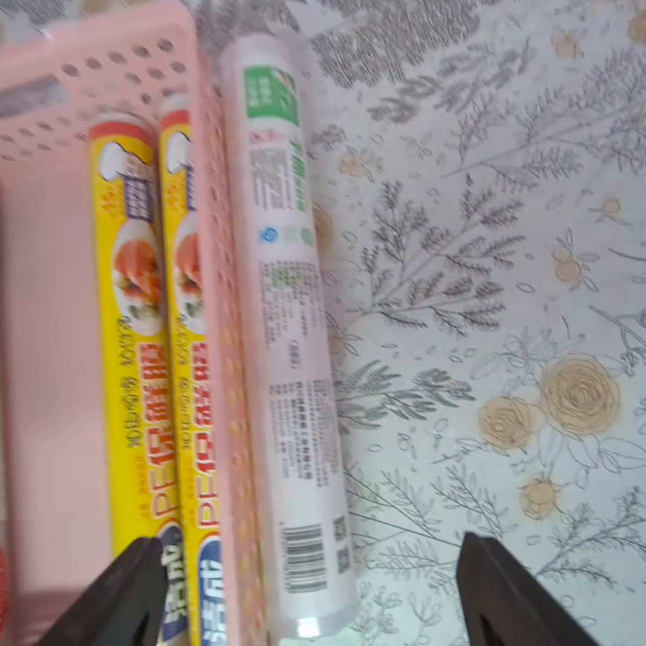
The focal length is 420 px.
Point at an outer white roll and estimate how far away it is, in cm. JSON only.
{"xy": [288, 364], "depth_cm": 21.6}
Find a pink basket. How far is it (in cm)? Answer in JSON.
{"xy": [106, 66], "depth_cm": 24.2}
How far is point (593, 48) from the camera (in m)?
0.26
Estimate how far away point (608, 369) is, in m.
0.23
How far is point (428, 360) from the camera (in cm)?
24.9
